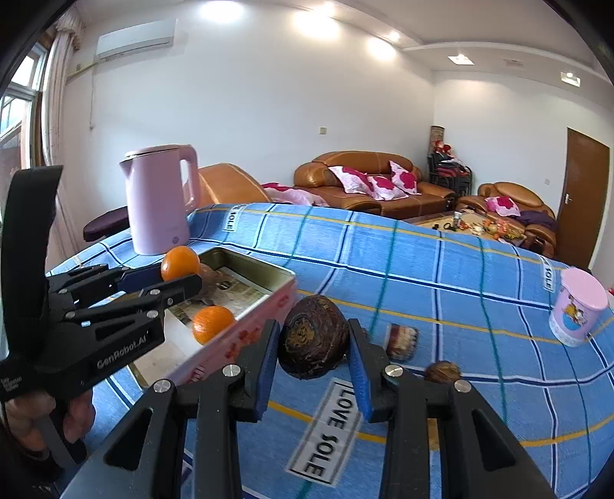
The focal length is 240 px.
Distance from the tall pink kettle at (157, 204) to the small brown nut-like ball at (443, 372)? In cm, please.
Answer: 50.7
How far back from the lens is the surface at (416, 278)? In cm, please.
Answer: 32.8
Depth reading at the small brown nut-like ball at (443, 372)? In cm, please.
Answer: 16.6
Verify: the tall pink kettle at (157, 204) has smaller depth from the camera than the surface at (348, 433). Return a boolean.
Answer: False
